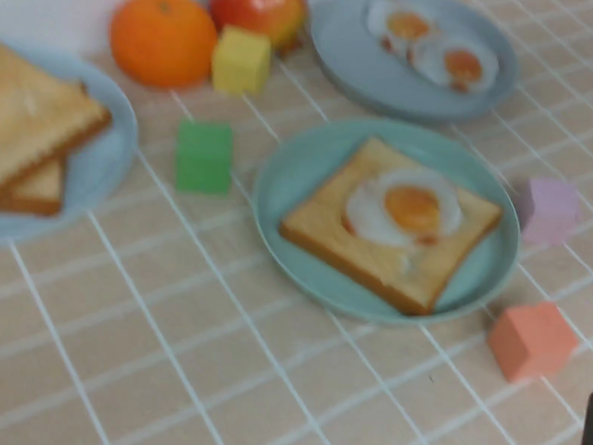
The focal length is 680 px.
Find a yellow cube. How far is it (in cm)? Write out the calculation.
Location: (240, 61)
Endpoints: (232, 94), (249, 31)
Span in the image = √((249 - 232)² + (94 - 31)²) = 65 px
Actual span ≈ 4.9 cm
Depth = focal length × actual span / span in the image = 680 × 4.9 / 65 = 51.3 cm
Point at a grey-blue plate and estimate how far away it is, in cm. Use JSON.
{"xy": [351, 64], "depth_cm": 58.7}
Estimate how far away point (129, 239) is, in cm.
42.8
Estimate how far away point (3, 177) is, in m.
0.40
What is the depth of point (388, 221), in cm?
45.3
